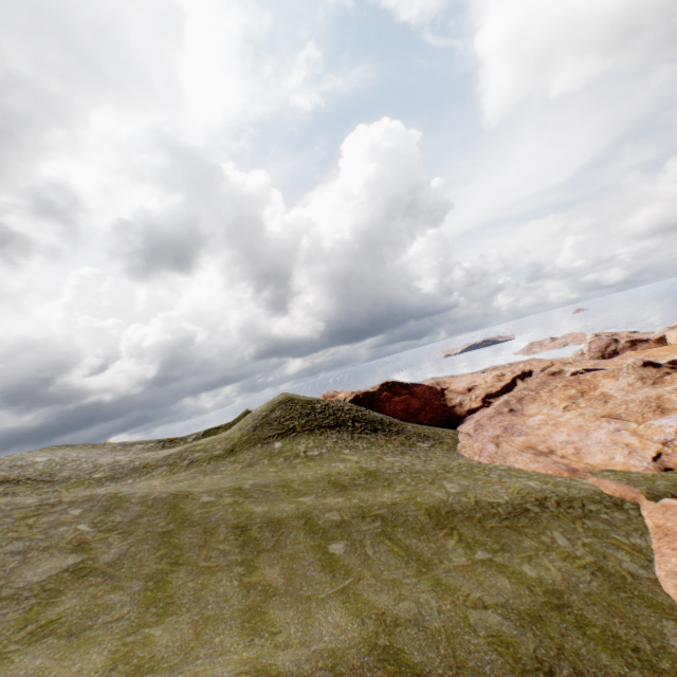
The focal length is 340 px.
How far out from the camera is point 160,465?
34812mm

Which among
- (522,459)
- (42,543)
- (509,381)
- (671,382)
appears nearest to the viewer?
(42,543)

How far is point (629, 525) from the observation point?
16438 mm

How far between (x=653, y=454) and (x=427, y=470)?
16.6m

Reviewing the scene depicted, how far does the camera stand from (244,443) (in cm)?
3631

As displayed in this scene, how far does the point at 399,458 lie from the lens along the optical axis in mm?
30625

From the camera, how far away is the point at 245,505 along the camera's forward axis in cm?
1897

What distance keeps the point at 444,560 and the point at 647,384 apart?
145ft

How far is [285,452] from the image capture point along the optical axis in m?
32.9

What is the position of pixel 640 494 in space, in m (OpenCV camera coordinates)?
(17.23, 8.90, 19.31)

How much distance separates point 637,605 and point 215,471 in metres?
29.2

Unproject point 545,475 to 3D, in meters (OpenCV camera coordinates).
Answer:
(14.33, 9.49, 23.45)

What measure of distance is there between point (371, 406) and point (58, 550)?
41662 millimetres

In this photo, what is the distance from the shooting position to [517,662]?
28.4 feet

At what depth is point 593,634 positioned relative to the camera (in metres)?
9.92

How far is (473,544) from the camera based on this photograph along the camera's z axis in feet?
49.5

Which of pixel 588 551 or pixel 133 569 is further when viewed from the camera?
pixel 588 551

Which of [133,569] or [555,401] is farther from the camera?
[555,401]

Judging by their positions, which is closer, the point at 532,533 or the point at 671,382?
the point at 532,533

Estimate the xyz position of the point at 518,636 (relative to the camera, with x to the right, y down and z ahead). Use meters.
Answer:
(5.07, 8.38, 9.52)

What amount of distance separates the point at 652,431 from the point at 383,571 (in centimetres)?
2712

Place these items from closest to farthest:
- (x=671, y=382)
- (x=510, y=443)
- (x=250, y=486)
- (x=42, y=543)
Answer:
1. (x=42, y=543)
2. (x=250, y=486)
3. (x=510, y=443)
4. (x=671, y=382)

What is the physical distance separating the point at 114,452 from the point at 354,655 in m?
53.8
